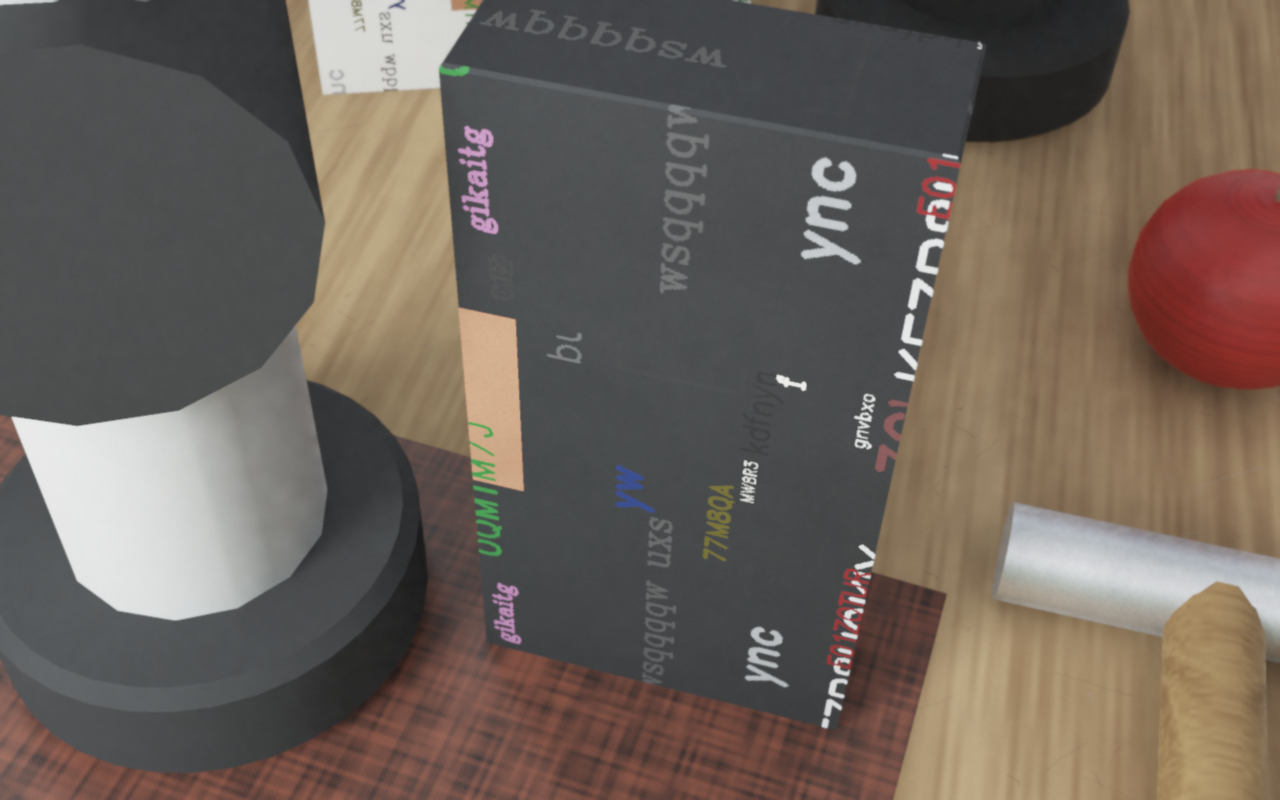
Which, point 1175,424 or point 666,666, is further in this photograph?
point 1175,424

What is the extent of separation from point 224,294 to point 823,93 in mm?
114

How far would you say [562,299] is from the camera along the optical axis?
303 millimetres

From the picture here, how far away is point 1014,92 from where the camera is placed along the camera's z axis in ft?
1.76

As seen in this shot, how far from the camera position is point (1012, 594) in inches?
15.76

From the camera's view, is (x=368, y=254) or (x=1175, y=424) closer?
(x=1175, y=424)

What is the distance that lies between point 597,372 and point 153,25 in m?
0.11

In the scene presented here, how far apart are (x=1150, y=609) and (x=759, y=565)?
0.12 metres

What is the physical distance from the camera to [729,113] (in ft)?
0.86

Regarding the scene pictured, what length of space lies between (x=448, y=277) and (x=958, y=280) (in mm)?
168

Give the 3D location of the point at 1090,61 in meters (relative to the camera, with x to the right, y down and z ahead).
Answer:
(0.160, -0.120, 0.541)

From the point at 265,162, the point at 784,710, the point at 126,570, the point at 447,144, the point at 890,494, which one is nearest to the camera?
the point at 265,162

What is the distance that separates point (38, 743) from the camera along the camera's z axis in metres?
0.38

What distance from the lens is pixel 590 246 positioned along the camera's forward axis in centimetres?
29.1

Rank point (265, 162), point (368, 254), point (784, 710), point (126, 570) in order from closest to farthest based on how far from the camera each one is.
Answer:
point (265, 162), point (126, 570), point (784, 710), point (368, 254)

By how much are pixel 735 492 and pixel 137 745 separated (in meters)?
0.15

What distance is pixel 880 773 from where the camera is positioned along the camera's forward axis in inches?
14.83

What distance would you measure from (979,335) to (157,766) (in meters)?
0.28

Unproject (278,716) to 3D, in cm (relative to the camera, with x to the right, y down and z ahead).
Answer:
(-8.6, 7.5, 36.1)

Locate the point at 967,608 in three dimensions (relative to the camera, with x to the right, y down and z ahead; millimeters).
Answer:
(89, 56, 412)

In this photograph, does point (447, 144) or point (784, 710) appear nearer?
point (447, 144)

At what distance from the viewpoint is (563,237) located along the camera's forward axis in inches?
11.48

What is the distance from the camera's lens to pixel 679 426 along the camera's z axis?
1.050 ft
